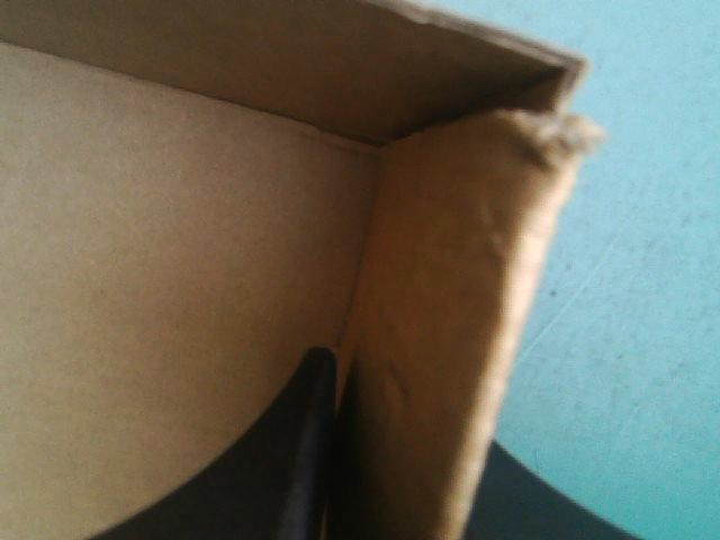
Which is nearest the camera out of the point at [285, 190] and the point at [461, 399]?
The point at [461, 399]
What is the direct line distance between the point at [248, 294] and the point at [558, 282]?
About 9.1 centimeters
Which lies at a shorter distance from the camera: the point at [60, 131] or the point at [558, 282]?
The point at [60, 131]
The point at [226, 110] — depth?
About 14.4 centimeters
